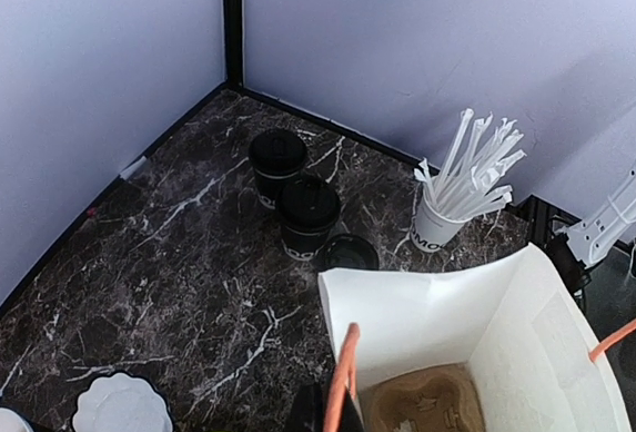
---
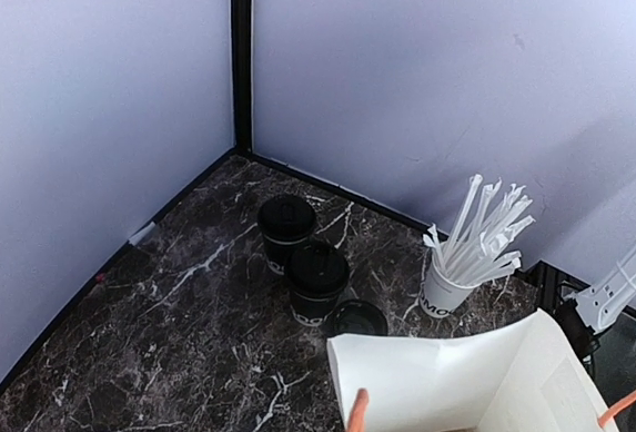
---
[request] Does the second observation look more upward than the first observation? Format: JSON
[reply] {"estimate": "yes"}
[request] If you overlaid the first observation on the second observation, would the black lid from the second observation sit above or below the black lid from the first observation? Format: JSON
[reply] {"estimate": "below"}
